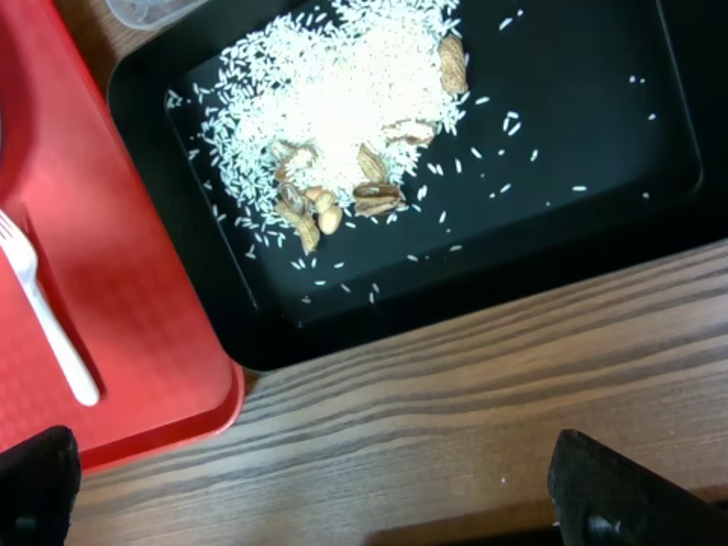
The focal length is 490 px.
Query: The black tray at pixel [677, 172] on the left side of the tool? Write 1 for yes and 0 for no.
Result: 0
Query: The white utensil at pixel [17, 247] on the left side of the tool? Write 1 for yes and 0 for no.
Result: 1
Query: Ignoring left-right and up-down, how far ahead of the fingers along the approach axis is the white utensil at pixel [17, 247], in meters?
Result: Looks like 0.249 m.
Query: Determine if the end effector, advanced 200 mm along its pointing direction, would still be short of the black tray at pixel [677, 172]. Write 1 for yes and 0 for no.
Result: 0
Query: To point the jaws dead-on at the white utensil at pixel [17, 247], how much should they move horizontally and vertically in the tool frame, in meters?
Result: Move 0.212 m left and 0.057 m down.
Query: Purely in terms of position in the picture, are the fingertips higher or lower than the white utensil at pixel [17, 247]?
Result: The fingertips are lower in the picture.
